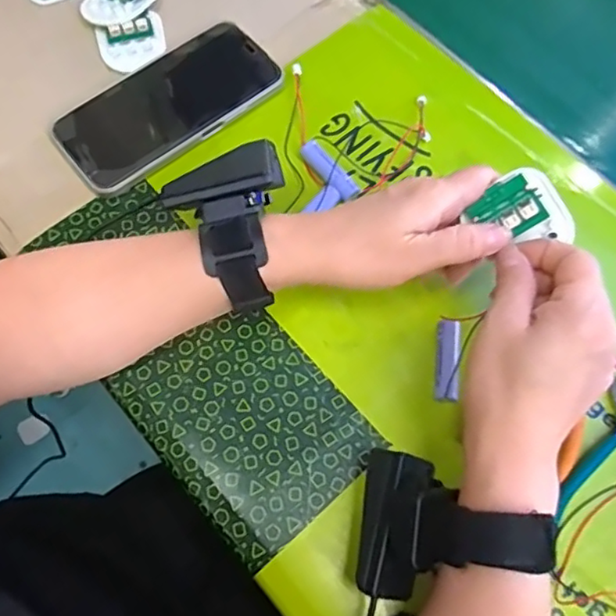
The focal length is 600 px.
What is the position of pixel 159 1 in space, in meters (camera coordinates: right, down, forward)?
(-0.119, -0.245, 0.472)

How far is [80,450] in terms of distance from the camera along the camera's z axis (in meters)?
1.060

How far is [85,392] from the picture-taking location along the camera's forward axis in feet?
3.528

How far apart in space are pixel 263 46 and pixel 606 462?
0.371 metres

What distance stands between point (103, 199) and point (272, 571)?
25.8cm

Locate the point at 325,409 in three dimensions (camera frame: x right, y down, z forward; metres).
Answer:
(0.010, 0.060, 0.362)

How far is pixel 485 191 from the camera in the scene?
1.093 feet

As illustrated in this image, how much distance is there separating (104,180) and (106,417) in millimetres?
768

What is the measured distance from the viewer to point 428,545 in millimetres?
287

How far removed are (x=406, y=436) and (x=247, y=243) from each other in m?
0.147

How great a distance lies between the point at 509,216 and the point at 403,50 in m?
0.201

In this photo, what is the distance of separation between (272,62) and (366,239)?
0.677 ft

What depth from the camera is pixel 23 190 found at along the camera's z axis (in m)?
0.405

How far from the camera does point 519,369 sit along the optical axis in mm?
281

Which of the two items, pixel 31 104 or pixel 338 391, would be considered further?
pixel 31 104

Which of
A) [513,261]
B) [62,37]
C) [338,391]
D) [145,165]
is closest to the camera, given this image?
[513,261]

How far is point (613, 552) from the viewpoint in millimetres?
341

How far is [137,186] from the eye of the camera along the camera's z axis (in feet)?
1.343

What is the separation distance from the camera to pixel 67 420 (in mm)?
1063

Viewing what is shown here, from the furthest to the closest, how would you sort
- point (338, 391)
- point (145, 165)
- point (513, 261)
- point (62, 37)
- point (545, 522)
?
point (62, 37) → point (145, 165) → point (338, 391) → point (513, 261) → point (545, 522)

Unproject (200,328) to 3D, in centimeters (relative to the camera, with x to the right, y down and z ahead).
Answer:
(-6.7, 1.3, 37.5)

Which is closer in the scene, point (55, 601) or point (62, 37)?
point (55, 601)
